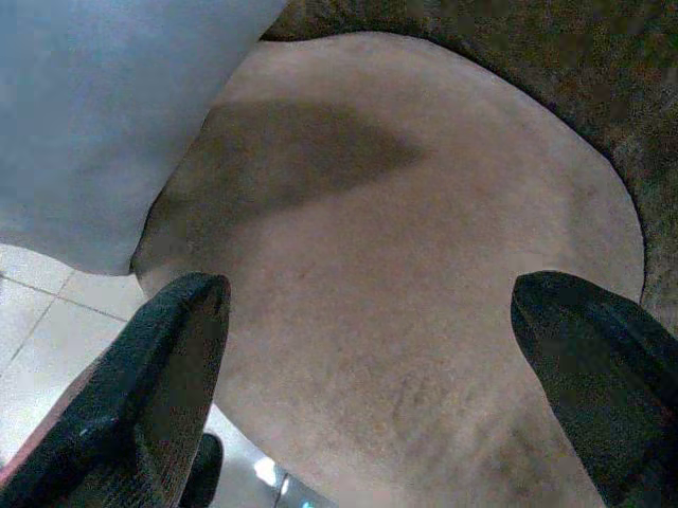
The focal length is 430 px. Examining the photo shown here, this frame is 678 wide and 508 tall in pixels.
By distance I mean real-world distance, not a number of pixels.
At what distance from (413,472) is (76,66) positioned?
363 millimetres

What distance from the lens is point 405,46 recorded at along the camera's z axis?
22.77 inches

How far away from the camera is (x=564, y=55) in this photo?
46.7 centimetres

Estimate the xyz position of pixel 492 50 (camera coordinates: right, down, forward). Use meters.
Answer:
(0.195, -0.255, 0.532)

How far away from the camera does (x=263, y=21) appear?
28.6cm

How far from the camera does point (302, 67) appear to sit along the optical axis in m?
0.543

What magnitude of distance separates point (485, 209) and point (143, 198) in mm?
321

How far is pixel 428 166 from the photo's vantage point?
44.7 cm

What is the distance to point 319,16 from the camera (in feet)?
1.913

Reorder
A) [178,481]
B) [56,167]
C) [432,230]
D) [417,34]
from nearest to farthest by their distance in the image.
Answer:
[178,481], [56,167], [432,230], [417,34]

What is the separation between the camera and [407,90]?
1.694ft

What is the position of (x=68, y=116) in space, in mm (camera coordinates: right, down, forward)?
(-167, -85, 264)

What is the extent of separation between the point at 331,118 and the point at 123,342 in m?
0.445

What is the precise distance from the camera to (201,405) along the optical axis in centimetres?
8.3

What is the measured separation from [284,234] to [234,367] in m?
0.129

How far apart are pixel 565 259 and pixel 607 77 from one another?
0.670 feet

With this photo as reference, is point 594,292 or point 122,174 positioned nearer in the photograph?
point 594,292

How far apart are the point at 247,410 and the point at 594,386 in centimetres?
33.7

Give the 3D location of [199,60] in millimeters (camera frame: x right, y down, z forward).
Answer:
(-90, -126, 277)

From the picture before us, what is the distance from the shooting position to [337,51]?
571mm

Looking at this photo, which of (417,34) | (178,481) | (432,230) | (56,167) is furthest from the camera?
(417,34)

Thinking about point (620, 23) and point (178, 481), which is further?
point (620, 23)
